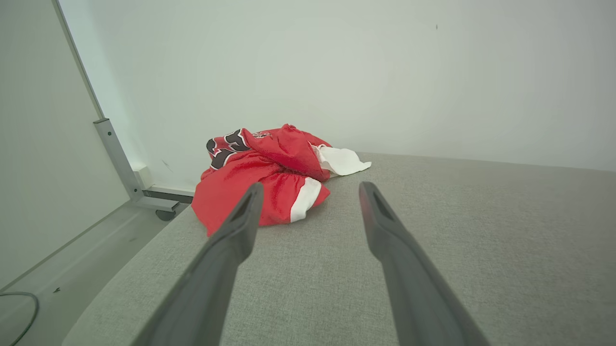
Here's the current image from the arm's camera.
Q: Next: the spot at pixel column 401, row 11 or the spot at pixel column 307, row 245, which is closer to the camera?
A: The spot at pixel column 307, row 245.
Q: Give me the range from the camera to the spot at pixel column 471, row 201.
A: 0.317 m.
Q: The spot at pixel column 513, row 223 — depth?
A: 0.279 m.
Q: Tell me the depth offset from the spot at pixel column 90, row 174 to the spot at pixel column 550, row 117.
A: -0.154 m.
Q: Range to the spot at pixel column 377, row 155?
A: 0.483 m.
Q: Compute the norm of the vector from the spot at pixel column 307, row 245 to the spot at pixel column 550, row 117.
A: 0.665 m.
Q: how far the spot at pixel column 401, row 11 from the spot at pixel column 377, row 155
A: 0.329 m.
